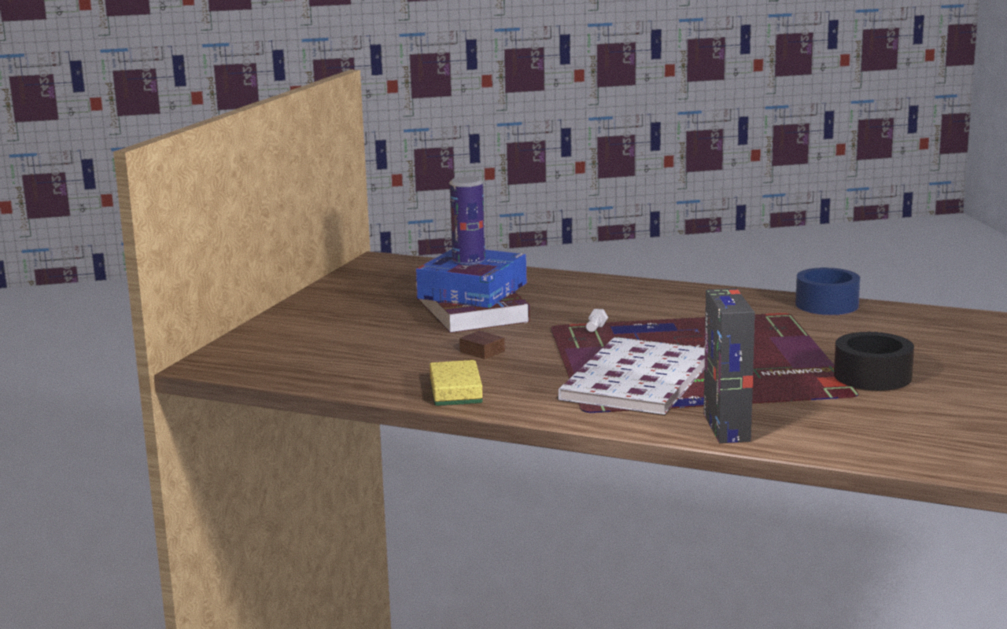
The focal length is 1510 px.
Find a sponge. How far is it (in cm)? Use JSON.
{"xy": [455, 383], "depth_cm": 205.9}
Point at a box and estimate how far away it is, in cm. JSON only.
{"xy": [472, 279], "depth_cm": 234.8}
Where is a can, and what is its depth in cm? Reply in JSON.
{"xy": [467, 220], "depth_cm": 236.9}
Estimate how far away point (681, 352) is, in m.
2.174
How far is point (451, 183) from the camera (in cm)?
236.5
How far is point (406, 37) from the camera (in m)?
5.469
